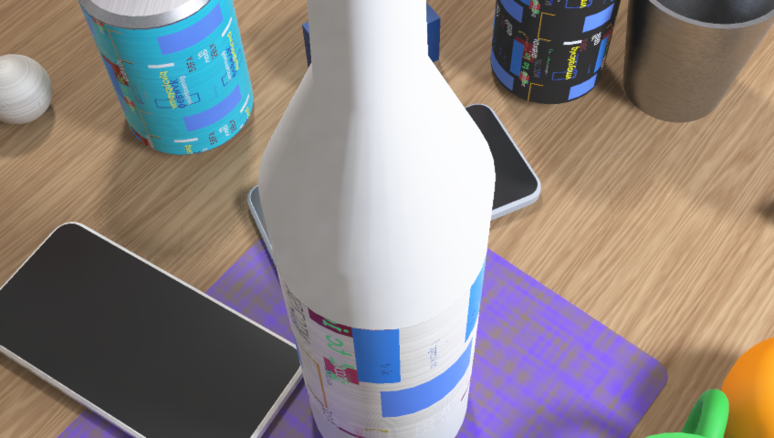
> Which of the surface at (350, 113) and the ball @ (23, 89) is at the greater distance from the camera?
ball @ (23, 89)
> Tell me the distance from the viewpoint to the surface at (138, 106). Answer in m. Just the number.
0.508
> Say whether the surface at (235, 5) sits closer to the lens than the surface at (246, 421) does. Yes or no?
no
> Tell me the distance from the viewpoint to the surface at (664, 171). Answer in m. Just the number.
0.530
> Distance of the surface at (514, 26) from the lens? Answer in m. Just the number.
0.513
> Depth reading at the surface at (97, 338)? Answer in m. Just the number.
0.474
